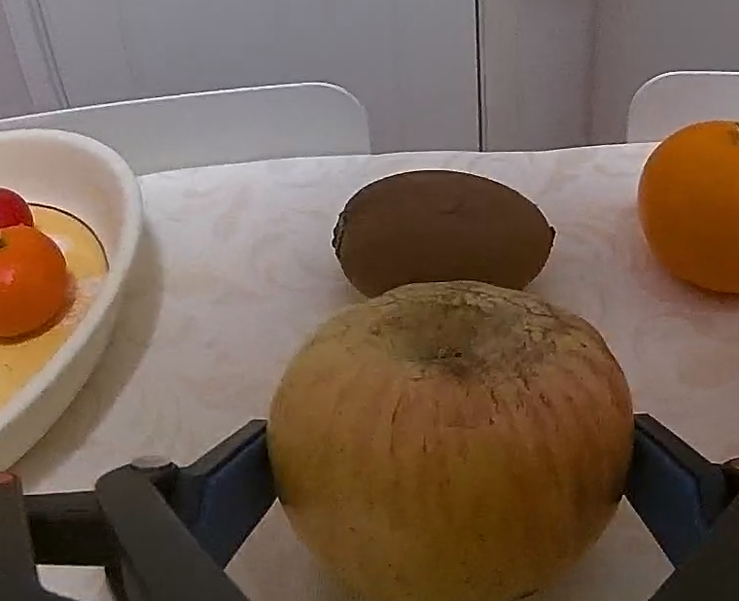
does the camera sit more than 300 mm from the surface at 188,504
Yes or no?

no

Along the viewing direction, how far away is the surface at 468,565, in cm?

11.4 cm

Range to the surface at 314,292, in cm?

23.6 cm

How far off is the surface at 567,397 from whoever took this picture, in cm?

11.6 cm

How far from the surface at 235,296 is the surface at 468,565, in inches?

5.7 in

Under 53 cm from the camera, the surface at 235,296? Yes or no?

yes

